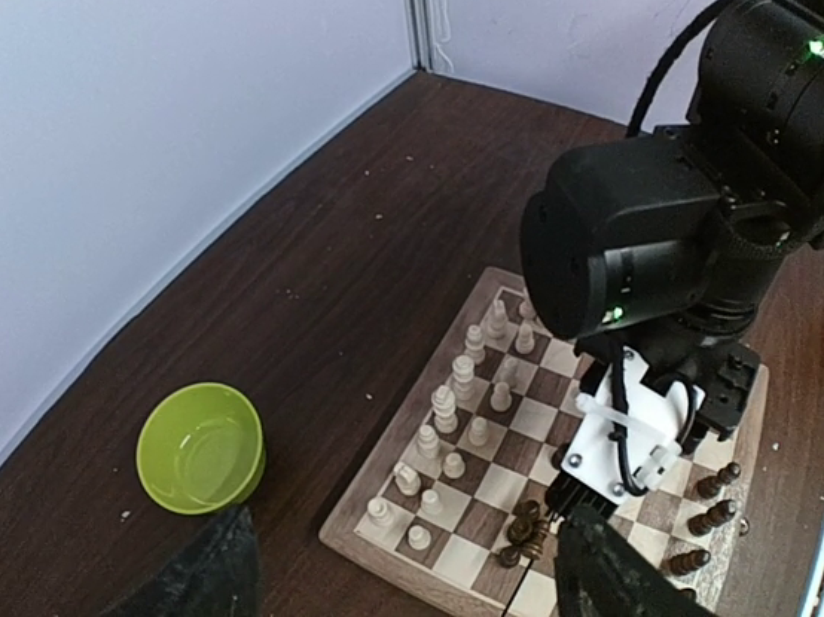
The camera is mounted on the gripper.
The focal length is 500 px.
From the hand's current position, the lime-green bowl seen at (200,454) is to the left.
Measured left/right from the fingertips, the dark pawn seen at (708,486) sits 220 millimetres to the right.
On the wrist cam picture, the board seen at (457,576) is away from where the fingers aim, vertically, by 223 millimetres down.
